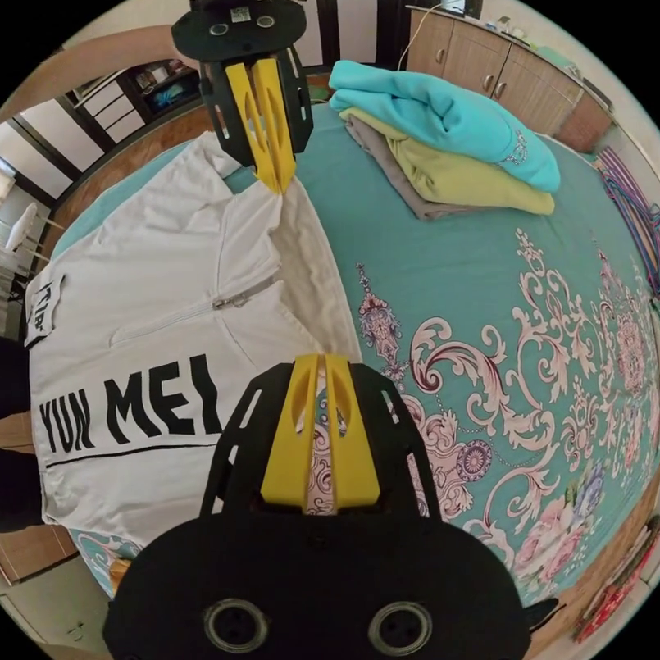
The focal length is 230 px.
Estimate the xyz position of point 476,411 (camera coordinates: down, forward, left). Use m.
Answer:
(0.095, 0.239, -0.183)

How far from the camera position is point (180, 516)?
197 millimetres

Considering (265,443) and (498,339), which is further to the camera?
(498,339)

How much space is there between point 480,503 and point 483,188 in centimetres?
42.4

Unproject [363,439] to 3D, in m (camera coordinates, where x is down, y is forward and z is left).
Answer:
(0.036, 0.071, -0.012)

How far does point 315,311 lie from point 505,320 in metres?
0.261

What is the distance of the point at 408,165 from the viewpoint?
272mm

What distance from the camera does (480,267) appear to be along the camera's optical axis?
287mm

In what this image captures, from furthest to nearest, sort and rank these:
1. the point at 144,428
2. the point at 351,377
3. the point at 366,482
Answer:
the point at 144,428 > the point at 351,377 > the point at 366,482

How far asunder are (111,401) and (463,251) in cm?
54.9

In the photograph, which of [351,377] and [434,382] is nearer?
[351,377]

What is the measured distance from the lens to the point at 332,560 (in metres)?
0.034

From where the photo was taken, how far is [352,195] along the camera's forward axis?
315 mm

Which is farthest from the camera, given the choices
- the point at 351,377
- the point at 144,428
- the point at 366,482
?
the point at 144,428

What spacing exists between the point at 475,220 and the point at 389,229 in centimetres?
15.4

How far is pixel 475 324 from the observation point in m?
0.267

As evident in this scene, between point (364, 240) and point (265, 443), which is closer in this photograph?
point (265, 443)

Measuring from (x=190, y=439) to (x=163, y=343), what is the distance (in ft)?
0.420

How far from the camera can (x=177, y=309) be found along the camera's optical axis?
25.8 cm

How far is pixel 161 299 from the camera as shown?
0.262 metres

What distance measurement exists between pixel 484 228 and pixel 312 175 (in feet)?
0.923

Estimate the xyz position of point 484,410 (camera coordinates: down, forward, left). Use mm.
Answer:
(94, 239, -195)

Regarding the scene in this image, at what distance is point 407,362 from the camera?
25.4 cm
